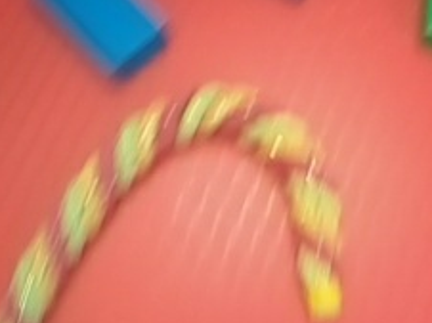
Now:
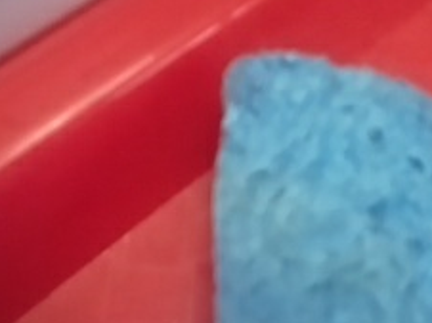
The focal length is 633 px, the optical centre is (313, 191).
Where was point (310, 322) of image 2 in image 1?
out of view
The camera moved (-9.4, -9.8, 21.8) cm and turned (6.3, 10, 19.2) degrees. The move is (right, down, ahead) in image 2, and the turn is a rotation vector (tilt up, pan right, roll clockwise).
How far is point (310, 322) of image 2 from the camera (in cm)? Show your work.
Same point in image 1: out of view, so can't triangulate
Depth by eye: about 5.4 cm
